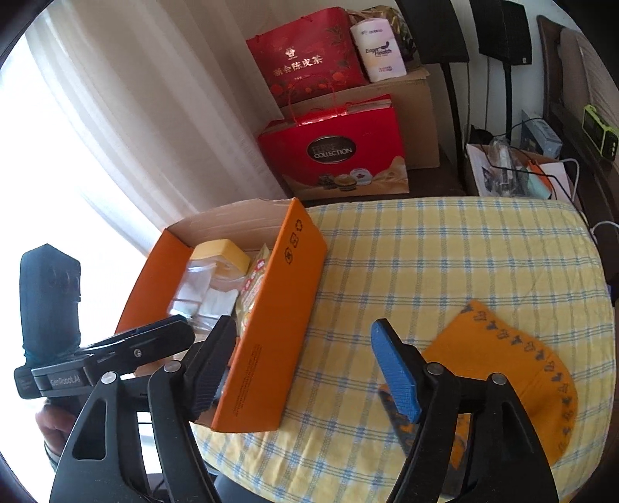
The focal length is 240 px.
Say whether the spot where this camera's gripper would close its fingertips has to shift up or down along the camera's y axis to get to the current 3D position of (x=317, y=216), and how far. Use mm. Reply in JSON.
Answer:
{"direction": "up", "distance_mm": 98}

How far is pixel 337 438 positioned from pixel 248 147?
0.479m

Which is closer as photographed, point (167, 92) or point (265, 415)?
point (265, 415)

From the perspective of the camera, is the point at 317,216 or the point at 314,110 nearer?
the point at 317,216

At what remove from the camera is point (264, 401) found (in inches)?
7.42

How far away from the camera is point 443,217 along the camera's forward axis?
0.875ft

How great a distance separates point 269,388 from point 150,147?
1.316 feet

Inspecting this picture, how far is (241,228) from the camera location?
13.58 inches

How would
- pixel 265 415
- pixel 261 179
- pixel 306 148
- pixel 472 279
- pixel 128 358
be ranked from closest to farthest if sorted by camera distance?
pixel 128 358 → pixel 265 415 → pixel 472 279 → pixel 261 179 → pixel 306 148

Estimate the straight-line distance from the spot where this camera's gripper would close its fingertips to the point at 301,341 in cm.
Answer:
13.2

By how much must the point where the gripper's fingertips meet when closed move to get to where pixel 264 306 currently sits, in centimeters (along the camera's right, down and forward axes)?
(-3.4, 0.5, 6.5)

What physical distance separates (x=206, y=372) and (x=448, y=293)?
0.772 ft

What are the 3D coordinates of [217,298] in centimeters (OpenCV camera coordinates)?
(-13.5, 6.6, 35.2)

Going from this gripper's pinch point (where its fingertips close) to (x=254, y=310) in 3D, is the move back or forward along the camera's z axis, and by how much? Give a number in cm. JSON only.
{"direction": "forward", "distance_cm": 5.6}

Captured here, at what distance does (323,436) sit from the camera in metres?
0.184

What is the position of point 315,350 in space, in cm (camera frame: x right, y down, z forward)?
(1.2, 10.1, 24.4)

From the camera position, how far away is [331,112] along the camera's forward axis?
447 mm

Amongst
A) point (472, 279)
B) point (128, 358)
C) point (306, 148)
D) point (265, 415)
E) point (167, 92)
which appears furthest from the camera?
point (306, 148)

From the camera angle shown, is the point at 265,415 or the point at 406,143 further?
the point at 406,143

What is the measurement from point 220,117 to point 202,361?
424 mm

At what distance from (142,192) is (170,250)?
124mm

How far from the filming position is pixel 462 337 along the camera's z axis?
175mm

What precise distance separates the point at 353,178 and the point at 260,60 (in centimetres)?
37.8

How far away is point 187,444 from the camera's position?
0.042 metres

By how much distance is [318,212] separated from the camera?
363mm

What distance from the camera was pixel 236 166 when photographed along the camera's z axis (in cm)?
44.3

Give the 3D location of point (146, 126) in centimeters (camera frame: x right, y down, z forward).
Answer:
(-26.6, -22.0, 29.2)
